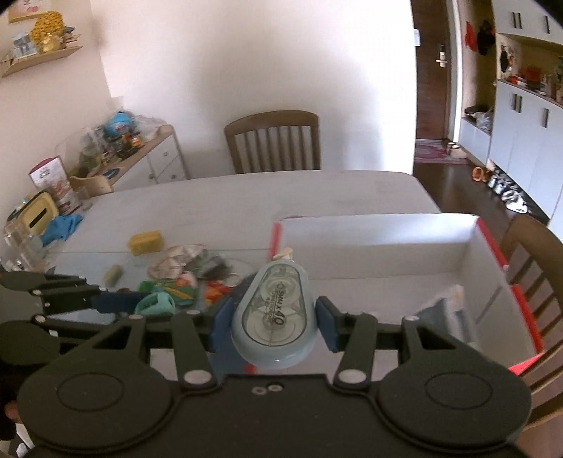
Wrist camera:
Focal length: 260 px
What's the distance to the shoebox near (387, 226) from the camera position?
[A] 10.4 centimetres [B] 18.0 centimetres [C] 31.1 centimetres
C
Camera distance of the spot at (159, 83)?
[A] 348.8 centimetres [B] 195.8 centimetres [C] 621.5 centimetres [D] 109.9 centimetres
D
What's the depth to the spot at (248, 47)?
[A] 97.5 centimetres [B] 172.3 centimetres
A
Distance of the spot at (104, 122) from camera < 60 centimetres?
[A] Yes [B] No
B
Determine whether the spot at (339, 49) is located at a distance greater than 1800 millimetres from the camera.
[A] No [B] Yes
A
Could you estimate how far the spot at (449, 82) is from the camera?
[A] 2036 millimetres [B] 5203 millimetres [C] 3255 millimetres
A
